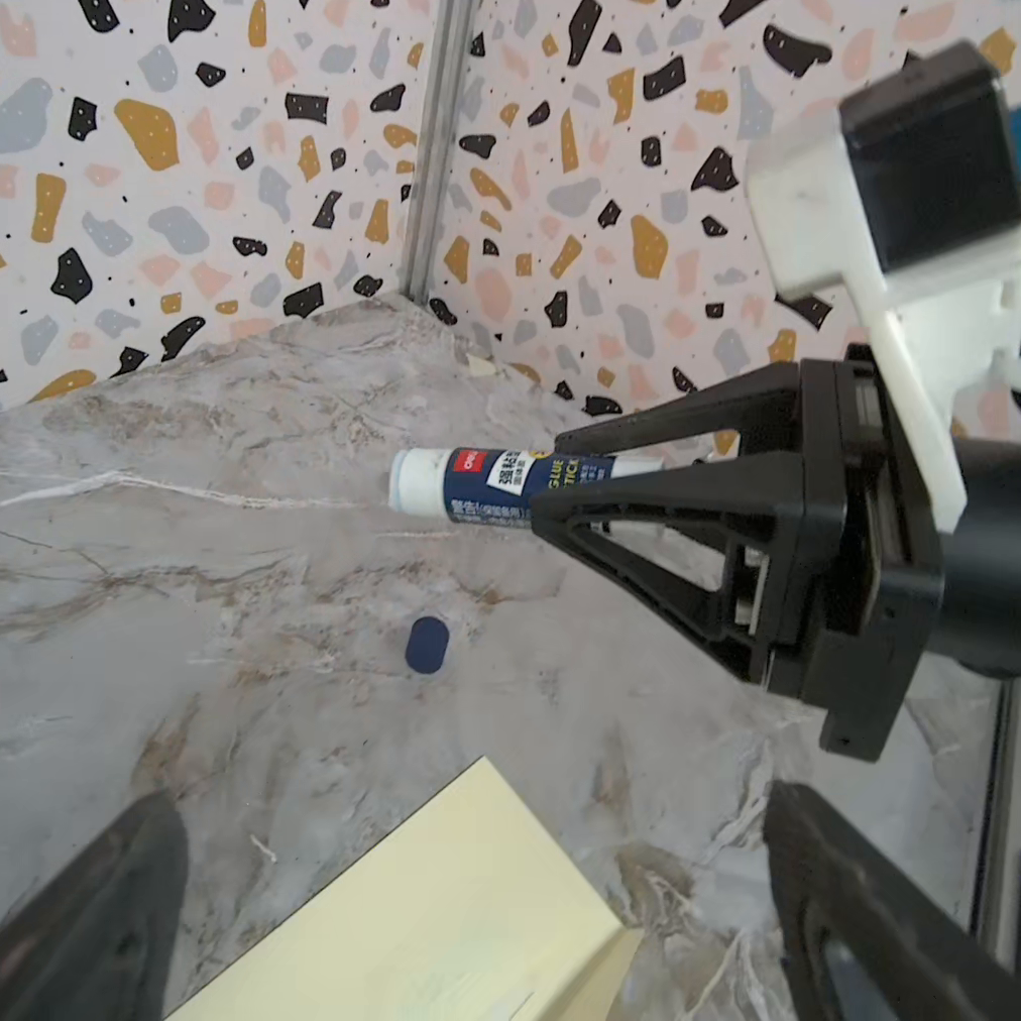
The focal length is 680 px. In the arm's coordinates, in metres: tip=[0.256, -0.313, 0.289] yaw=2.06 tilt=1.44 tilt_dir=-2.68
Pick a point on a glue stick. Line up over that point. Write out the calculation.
Glue stick: pixel (462, 484)
Going straight down, the gripper lands: below the image
Gap right in the image ≈ 0.006 m
Gap up in the image ≈ 0.132 m
Image right, in the arm's axes = (cos(yaw), sin(yaw)) = (cos(2.06), sin(2.06)) = (-0.470, 0.883)
Image up, in the arm's axes = (-sin(yaw), cos(yaw)) = (-0.883, -0.470)
Move = gap right · image right + gap up · image up = 0.006 · (-0.470, 0.883) + 0.132 · (-0.883, -0.470) = (-0.119, -0.057) m
Target = tip + move = (0.256, -0.313) + (-0.119, -0.057) = (0.137, -0.370) m
Length of the move = √((-0.119)² + (-0.057)²) = 0.132 m
Lined up before moving (within 0.02 m)? 0.132 ≥ 0.02, so no
